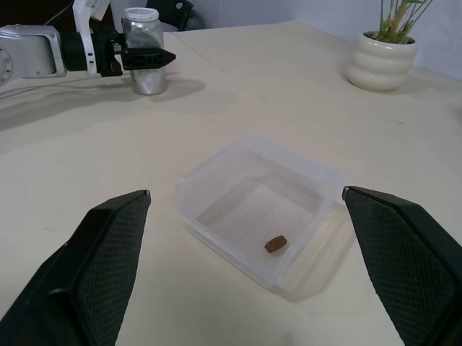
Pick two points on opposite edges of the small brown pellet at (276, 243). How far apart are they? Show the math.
True size ≈ 1.9 cm
Endpoints: (266, 249), (286, 239)
Apparent size = √((286 - 266)² + (249 - 239)²) = 22 px
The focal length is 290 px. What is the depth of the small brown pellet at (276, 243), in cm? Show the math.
Depth = focal length · true size / apparent size = 290 · 1.9 / 22 = 25.0 cm
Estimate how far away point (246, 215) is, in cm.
26.9
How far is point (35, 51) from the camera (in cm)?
34.6
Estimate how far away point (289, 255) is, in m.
0.226
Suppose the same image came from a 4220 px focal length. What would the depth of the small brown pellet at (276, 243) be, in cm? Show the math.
Depth = focal length · true size / apparent size = 4220 · 1.9 / 22 = 364.5 cm
